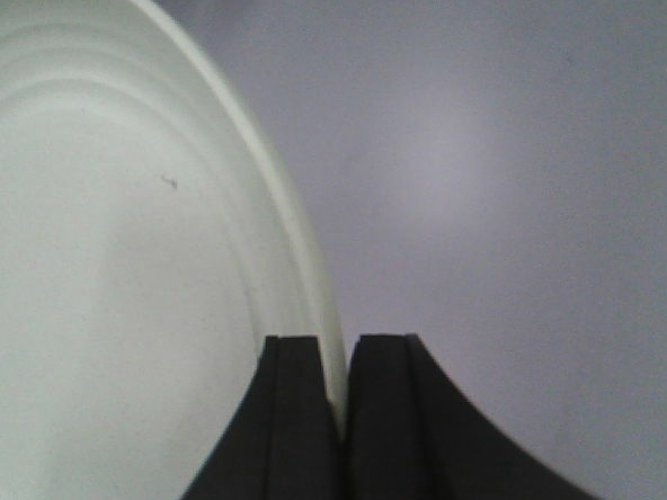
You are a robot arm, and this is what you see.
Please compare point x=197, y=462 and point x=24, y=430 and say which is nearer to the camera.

Point x=197, y=462.

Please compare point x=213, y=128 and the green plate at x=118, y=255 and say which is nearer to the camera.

Point x=213, y=128.

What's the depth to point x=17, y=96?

6 inches.

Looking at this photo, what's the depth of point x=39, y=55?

6 inches.

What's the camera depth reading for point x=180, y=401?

6 inches.

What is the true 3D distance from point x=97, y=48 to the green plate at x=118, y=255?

2 inches.

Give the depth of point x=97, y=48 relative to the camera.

6 inches.

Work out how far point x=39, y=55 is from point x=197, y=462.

5 inches.

